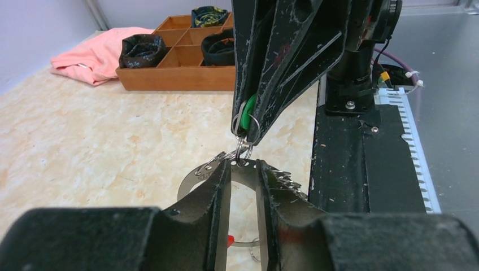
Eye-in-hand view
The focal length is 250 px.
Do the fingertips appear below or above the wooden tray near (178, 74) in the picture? Below
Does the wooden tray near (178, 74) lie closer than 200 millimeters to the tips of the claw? No
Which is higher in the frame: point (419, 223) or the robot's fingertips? The robot's fingertips
